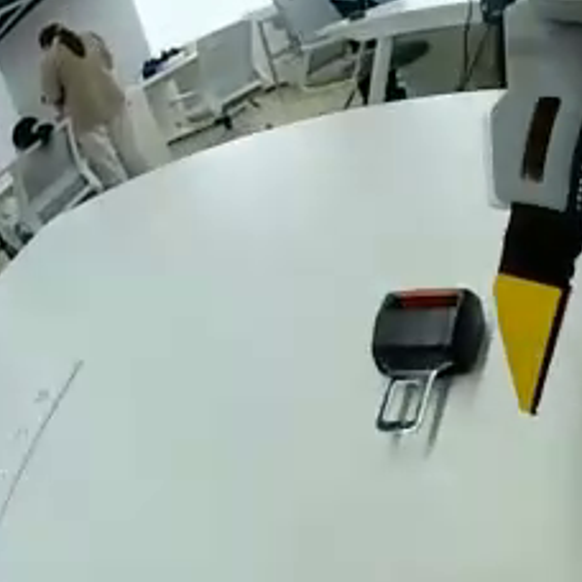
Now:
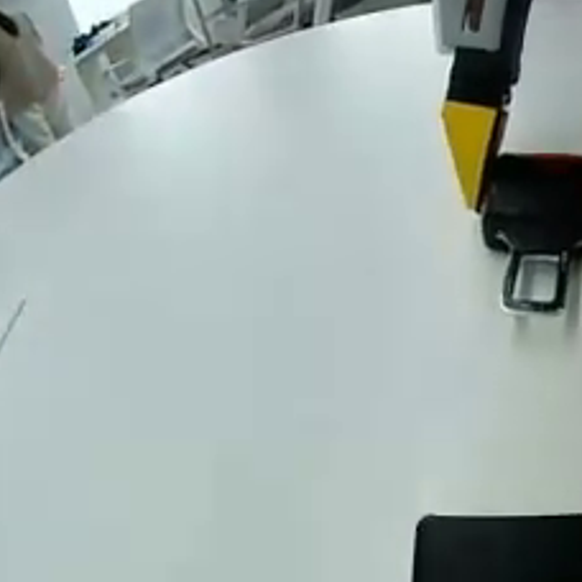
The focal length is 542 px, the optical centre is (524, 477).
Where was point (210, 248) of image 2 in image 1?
[244, 336]
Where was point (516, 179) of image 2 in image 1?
moved
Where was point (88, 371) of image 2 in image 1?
[136, 429]
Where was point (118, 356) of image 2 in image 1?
[163, 420]
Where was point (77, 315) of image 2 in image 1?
[130, 375]
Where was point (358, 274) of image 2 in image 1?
[358, 379]
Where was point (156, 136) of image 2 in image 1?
[208, 207]
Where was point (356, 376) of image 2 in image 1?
[345, 469]
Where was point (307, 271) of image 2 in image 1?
[319, 371]
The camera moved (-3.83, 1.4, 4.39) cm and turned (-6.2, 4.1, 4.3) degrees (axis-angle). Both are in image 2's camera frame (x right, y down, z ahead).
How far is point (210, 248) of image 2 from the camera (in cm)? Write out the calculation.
Match in image 1: (244, 336)
Lens distortion: too large to triangulate
Depth by eye ≈ 22.6 cm
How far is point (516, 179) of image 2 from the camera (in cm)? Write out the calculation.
Match in image 1: it moved, so can't triangulate
Depth by eye ≈ 19.8 cm
